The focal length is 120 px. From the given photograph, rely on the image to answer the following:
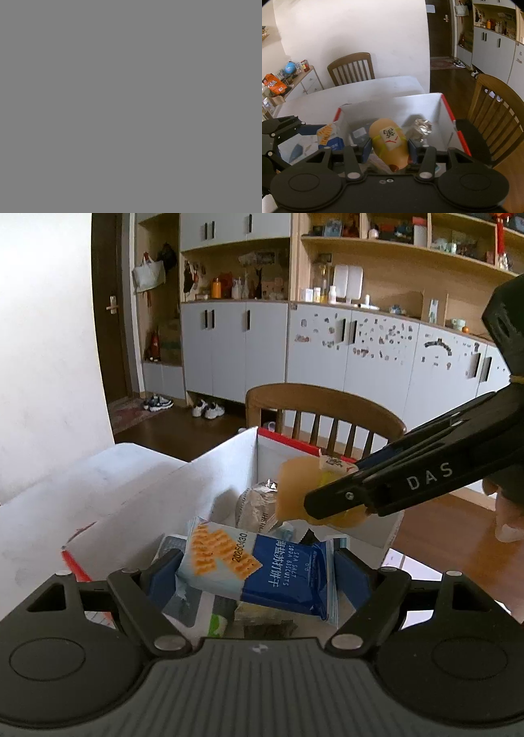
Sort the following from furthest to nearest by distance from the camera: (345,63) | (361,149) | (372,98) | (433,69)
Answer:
(433,69) > (345,63) > (372,98) > (361,149)

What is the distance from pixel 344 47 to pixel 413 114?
3.597 ft

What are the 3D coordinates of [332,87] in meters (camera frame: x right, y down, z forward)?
(-0.705, -0.302, 1.330)

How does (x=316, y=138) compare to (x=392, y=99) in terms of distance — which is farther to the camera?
(x=316, y=138)

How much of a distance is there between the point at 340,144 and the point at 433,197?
14.6 centimetres

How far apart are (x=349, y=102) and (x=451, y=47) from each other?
2956 millimetres

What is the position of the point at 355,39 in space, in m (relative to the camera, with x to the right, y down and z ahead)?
(-0.339, -0.705, 0.994)

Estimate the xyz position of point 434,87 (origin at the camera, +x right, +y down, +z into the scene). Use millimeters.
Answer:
(695, -390, 1811)

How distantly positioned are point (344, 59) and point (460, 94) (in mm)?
1614

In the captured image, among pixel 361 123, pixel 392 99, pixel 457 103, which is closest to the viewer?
pixel 392 99

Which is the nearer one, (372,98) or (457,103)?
(372,98)

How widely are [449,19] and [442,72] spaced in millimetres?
1397

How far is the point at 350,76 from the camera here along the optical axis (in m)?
1.20

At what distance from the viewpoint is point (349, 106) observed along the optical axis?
0.31m

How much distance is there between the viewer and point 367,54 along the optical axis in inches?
41.59

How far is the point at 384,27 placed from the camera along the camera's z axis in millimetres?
938

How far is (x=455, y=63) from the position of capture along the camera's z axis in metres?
2.25

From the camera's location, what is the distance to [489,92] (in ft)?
1.69

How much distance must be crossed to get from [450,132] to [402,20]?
110.9 centimetres

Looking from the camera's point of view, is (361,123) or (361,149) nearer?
(361,149)

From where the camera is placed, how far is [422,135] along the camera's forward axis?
26.7 cm

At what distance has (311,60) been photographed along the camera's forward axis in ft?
3.52

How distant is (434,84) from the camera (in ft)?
6.13
